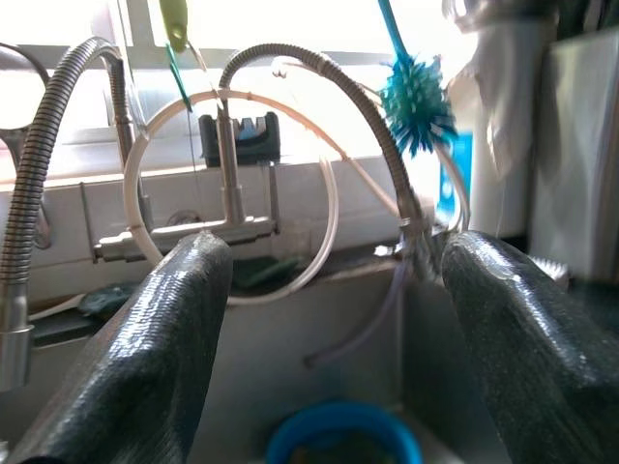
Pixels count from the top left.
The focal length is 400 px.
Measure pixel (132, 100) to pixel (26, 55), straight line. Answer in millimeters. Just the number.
111

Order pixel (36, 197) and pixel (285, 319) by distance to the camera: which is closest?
pixel (36, 197)

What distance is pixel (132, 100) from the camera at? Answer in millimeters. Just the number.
349

